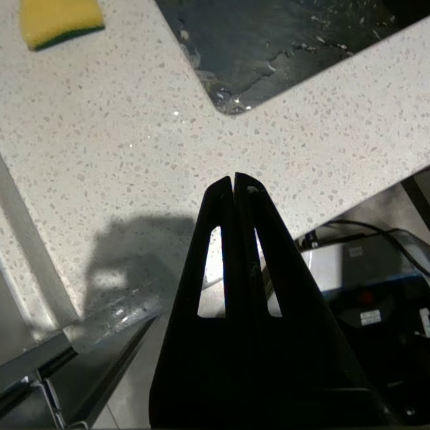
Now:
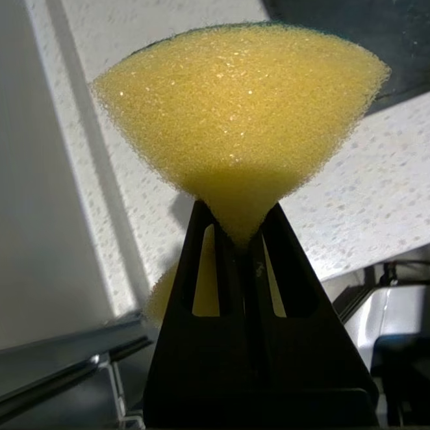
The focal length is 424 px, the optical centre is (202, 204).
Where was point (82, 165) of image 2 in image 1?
out of view
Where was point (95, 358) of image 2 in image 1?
[25, 379]
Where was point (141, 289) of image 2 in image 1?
[62, 304]
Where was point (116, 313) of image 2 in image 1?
[36, 336]
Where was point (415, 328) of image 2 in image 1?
[337, 284]
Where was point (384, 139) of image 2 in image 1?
[284, 123]
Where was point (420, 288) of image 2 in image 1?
[338, 246]
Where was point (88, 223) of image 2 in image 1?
out of view
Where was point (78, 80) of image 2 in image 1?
out of view
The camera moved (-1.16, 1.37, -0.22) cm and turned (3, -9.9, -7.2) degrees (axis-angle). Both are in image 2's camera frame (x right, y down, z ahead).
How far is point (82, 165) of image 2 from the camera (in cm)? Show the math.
Match in image 1: out of view, so can't triangulate
Estimated depth ≈ 28.7 cm
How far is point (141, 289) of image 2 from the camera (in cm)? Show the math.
Match in image 1: (62, 304)
Lens distortion: small
Corrected for the turn = (62, 304) rotated by (-3, 9.9, 7.2) degrees = (126, 310)
Parallax in y = 310 - 289 = 21 px
Pixels from centre = 310 - 204 = 106 px
Depth = (focal length · move down - pixels from centre · move ahead) / parallax = (424 · 1.37 - 106 · (-0.22)) / 21 = (580.88 - (-23.32)) / 21 = 604.2 / 21 = 28.8 cm
